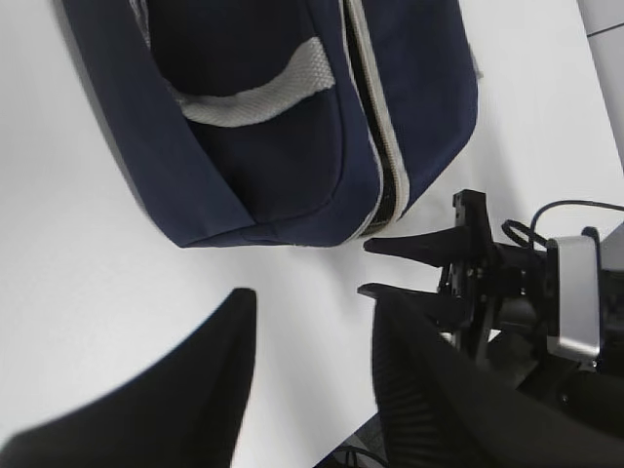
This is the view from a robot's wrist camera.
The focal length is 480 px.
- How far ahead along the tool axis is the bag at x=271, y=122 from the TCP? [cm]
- About 10.5 cm
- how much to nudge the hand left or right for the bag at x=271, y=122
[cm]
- Left 2.0 cm
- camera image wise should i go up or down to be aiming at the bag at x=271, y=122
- Up
